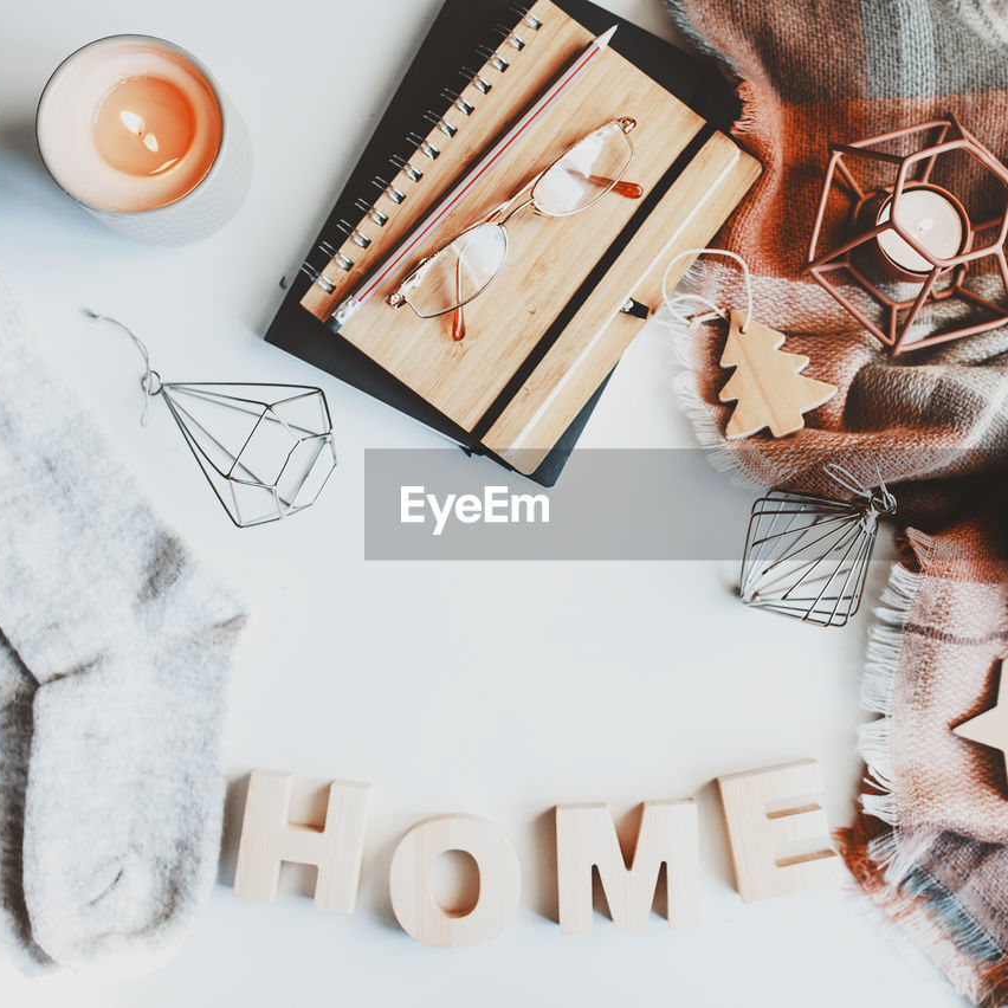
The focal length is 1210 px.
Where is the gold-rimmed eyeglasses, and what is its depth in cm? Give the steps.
Pixel: (490, 233)
Endpoints: (393, 307), (633, 128)
Span in pixels = √((633 − 393)² + (307 − 128)²) = 299 px
Physical span ≈ 13.3 cm
Depth = focal length × physical span / span in pixels = 1210 × 13.3 / 299 = 53.8 cm
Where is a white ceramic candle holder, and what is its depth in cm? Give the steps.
Pixel: (72, 146)
Endpoints: (50, 77), (232, 217)
Span in pixels = √((232 − 50)² + (217 − 77)²) = 230 px
Physical span ≈ 9.5 cm
Depth = focal length × physical span / span in pixels = 1210 × 9.5 / 230 = 50.0 cm
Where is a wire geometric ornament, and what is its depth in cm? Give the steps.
Pixel: (249, 439)
Endpoints: (88, 312), (321, 488)
Span in pixels = √((321 − 88)² + (488 − 312)²) = 292 px
Physical span ≈ 13.3 cm
Depth = focal length × physical span / span in pixels = 1210 × 13.3 / 292 = 55.1 cm
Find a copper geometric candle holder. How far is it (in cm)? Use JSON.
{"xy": [925, 233], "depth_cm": 54.1}
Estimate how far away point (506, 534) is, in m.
0.559
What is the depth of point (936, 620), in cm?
55.3
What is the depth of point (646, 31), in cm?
56.8
